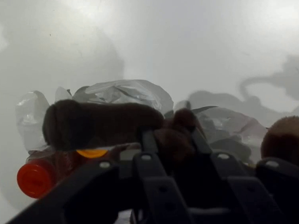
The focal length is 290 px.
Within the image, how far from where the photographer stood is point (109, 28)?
376 millimetres

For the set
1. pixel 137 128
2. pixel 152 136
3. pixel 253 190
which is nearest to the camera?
pixel 253 190

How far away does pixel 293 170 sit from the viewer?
0.406ft

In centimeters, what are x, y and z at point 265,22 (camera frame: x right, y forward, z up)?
(13.5, 35.9, 10.6)

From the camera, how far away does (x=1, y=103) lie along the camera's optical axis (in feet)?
1.37

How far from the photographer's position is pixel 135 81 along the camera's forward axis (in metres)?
0.39

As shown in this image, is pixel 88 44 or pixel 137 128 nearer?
pixel 137 128

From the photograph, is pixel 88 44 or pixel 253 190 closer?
pixel 253 190

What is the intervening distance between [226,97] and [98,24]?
19.2cm

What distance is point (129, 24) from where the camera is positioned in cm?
37.3

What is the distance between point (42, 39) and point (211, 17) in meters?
0.23

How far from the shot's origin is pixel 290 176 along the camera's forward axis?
12.0cm

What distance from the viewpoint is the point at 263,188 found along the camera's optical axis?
0.10 m

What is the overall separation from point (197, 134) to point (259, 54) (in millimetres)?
252

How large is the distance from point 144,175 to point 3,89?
372 mm

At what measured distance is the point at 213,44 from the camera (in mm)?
371

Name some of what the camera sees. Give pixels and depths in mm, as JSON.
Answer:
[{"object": "toy", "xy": [98, 124], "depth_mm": 165}]

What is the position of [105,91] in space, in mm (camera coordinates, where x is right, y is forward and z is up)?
(-60, 387, 28)
